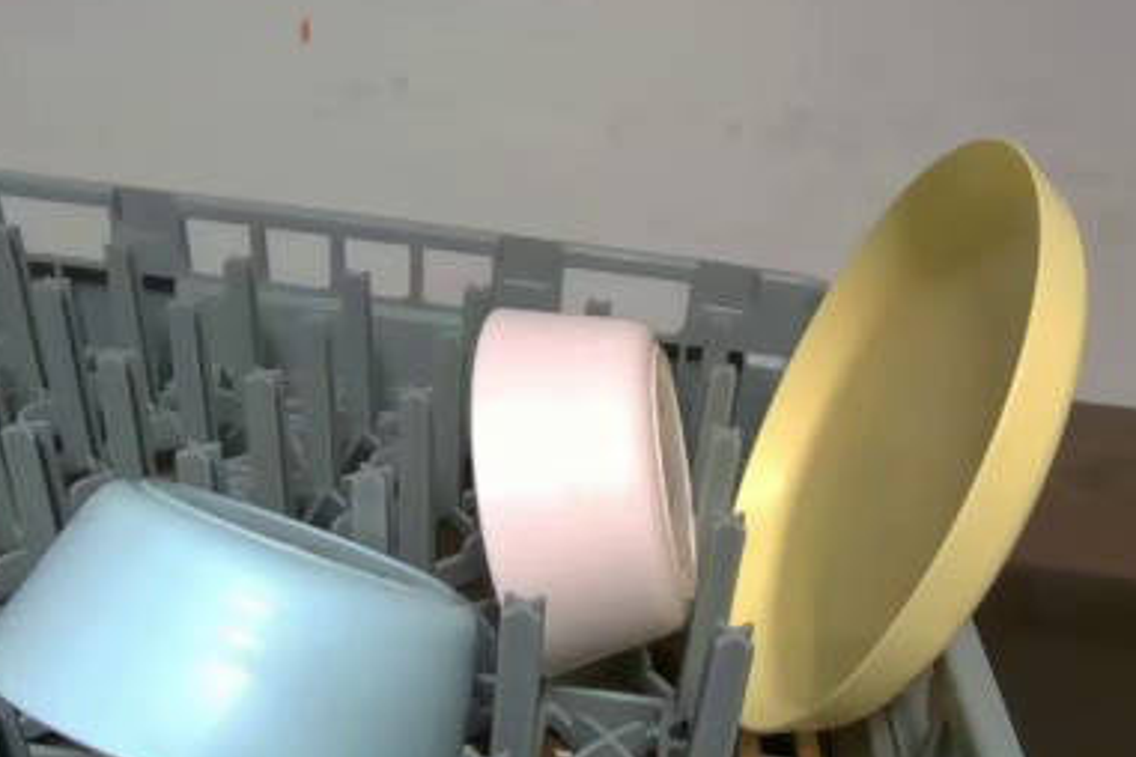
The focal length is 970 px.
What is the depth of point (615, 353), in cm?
28.6
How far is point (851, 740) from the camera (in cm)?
29.4
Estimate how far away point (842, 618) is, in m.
0.311
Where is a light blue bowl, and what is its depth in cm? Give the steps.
Pixel: (225, 645)
Opposite edges: (28, 581), (463, 726)
Apparent size = √((463 - 28)² + (726 - 581)²) = 459 px
True size ≈ 10.0 cm
Depth = focal length · true size / apparent size = 970 · 10.0 / 459 = 21.1 cm
